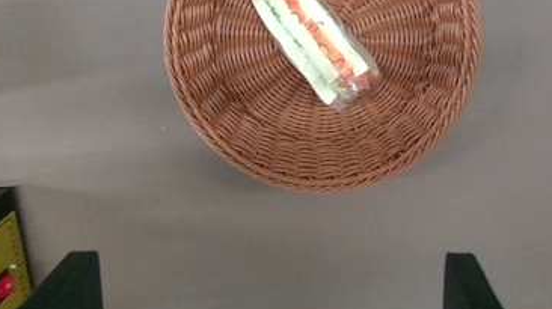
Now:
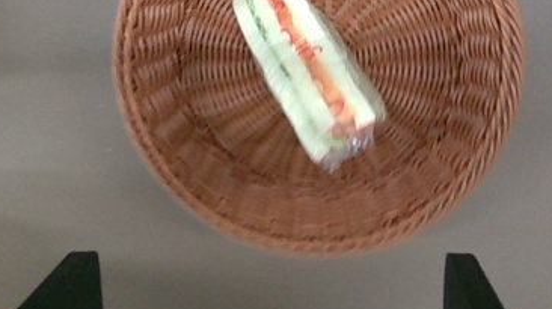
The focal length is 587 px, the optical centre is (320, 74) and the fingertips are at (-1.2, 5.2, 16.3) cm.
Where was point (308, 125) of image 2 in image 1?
[319, 79]
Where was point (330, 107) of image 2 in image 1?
[334, 64]
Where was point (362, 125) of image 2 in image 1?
[359, 74]
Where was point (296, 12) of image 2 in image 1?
out of view
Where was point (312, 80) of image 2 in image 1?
[319, 46]
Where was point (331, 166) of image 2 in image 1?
[339, 107]
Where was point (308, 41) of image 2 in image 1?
[312, 19]
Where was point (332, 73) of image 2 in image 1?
[333, 39]
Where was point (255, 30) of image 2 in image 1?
[271, 16]
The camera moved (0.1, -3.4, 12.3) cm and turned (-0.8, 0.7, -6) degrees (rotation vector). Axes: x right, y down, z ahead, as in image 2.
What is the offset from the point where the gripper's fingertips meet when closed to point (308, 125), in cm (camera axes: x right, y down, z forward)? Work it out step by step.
Same point in image 1: (319, 79)
Lens distortion: small
Without the rotation = (319, 79) rotated by (0.8, -0.7, 6) degrees = (312, 70)
Disparity in y = 70 − 125 = -55 px
Pixels from centre = 70 − 74 = -4 px
Depth = (focal length × move down − pixels from centre × move ahead) ÷ disparity = (587 × (-3.4) − (-4) × 12.3) ÷ (-55) = (-1995.8 − (-49.2)) ÷ (-55) = -1946.6 ÷ (-55) = 35.4 cm
Right of the camera = (x − centre x) × depth ÷ focal length = (308 − 320) × 35.4 ÷ 587 = -0.7 cm
Down from the camera = (y − centre y) × depth ÷ focal length = (125 − 74) × 35.4 ÷ 587 = 3.1 cm
From the fingertips = (right, down, depth) − fingertips = (-0.7, 3.1, 35.4) − (-1.2, 5.2, 16.3) = (0.5, -2.1, 19.1) cm
Between the fingers? no
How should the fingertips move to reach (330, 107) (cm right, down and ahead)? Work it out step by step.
Same point in image 1: (334, 64)
Lens distortion: small
Without the rotation = (334, 64) rotated by (0.8, -0.7, 6) degrees = (328, 57)
Disparity in y = 57 − 107 = -50 px
Pixels from centre = 57 − 74 = -17 px
Depth = (focal length × move down − pixels from centre × move ahead) ÷ disparity = (587 × (-3.4) − (-17) × 12.3) ÷ (-50) = (-1995.8 − (-209.1)) ÷ (-50) = -1786.7 ÷ (-50) = 35.7 cm
Right of the camera = (x − centre x) × depth ÷ focal length = (330 − 320) × 35.7 ÷ 587 = 0.6 cm
Down from the camera = (y − centre y) × depth ÷ focal length = (107 − 74) × 35.7 ÷ 587 = 2.0 cm
From the fingertips = (right, down, depth) − fingertips = (0.6, 2.0, 35.7) − (-1.2, 5.2, 16.3) = (1.8, -3.2, 19.4) cm
Between the fingers? no
